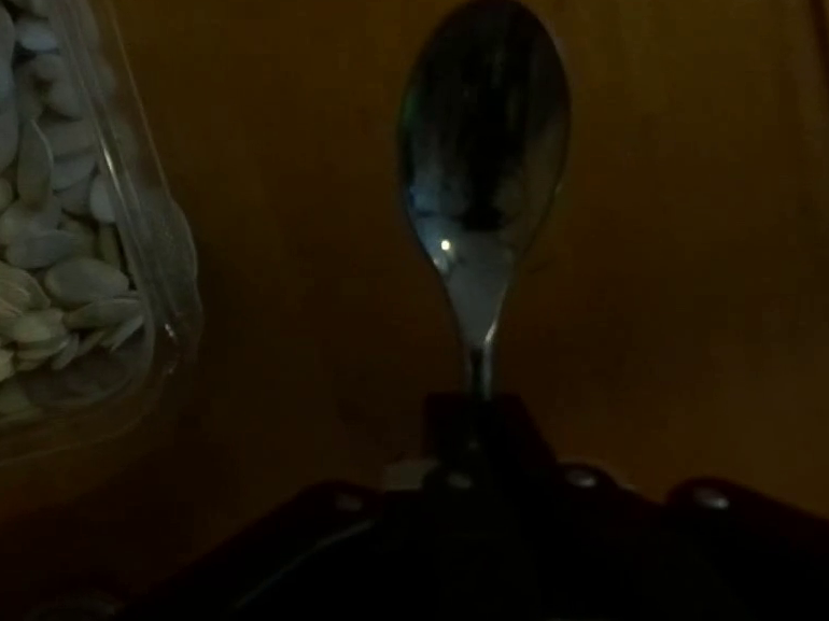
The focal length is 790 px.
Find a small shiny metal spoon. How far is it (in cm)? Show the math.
Pixel: (487, 99)
Edge pixels: (400, 181), (548, 210)
Span in pixels = sqrt((548 - 400)^2 + (210 - 181)^2) = 151 px
Real span: about 3.1 cm
Distance from the camera = focal length * real span / span in pixels = 790 * 3.1 / 151 = 16.2 cm
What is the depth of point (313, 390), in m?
0.246
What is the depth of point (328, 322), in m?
0.241
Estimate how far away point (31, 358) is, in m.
0.223
